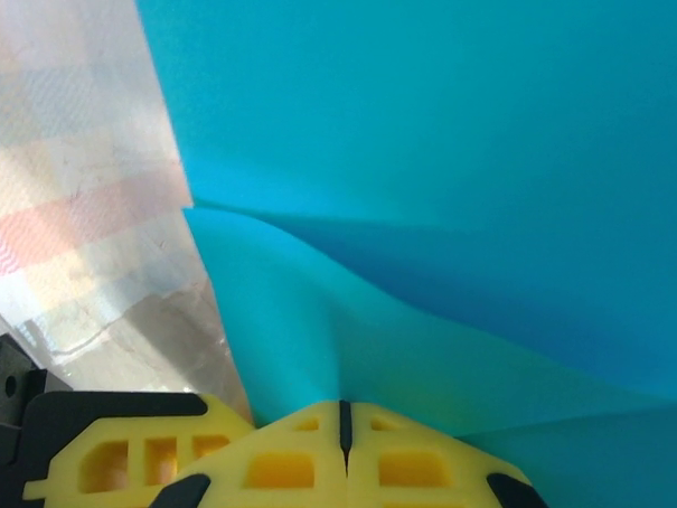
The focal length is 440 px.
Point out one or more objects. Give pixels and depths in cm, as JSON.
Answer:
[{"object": "paper", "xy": [434, 159], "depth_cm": 5.4}]

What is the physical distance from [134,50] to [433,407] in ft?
0.293

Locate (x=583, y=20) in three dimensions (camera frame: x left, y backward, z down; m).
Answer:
(-0.023, -0.041, -0.022)

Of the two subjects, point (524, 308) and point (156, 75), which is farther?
point (156, 75)

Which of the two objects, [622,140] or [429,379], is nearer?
[622,140]

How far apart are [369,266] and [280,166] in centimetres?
2.2

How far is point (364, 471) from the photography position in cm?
6.3

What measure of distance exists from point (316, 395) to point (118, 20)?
3.44 inches

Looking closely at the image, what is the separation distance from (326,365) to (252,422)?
0.057 meters

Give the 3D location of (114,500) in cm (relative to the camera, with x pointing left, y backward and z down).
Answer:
(4.7, -9.1, 5.2)

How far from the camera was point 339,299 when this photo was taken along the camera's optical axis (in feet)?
0.248

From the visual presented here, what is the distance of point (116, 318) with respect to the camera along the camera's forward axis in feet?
0.572

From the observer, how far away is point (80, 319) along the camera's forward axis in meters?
0.215

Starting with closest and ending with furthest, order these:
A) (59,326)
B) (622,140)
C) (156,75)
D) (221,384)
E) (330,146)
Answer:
1. (622,140)
2. (330,146)
3. (156,75)
4. (221,384)
5. (59,326)

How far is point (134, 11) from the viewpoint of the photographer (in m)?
0.083

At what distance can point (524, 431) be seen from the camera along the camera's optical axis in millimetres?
64

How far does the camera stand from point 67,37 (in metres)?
0.104

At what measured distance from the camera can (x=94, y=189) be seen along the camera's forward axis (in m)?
0.133
